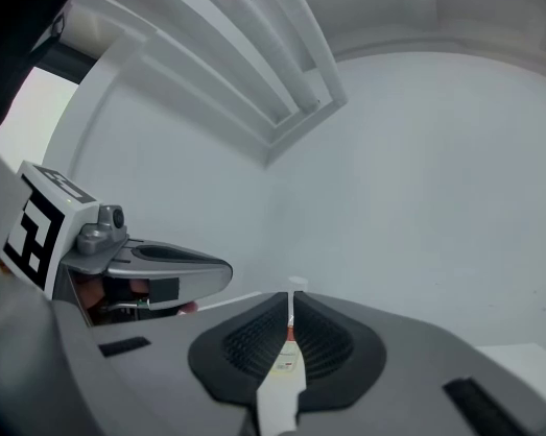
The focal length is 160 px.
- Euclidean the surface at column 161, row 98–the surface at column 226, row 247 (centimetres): 85.1
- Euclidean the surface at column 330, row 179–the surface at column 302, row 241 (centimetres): 35.6
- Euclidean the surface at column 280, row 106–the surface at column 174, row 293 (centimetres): 125.5
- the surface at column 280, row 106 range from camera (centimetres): 100.9
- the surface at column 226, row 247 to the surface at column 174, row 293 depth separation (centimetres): 80.4
